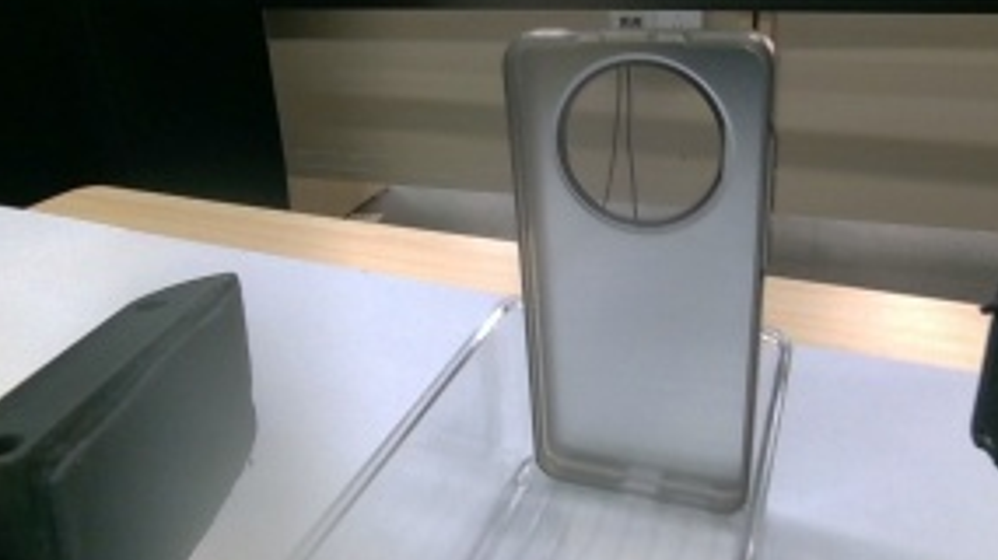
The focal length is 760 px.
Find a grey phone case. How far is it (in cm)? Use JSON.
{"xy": [642, 292], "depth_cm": 24.8}
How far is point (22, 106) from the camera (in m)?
1.286
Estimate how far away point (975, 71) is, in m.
1.270
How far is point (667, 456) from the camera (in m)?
0.274
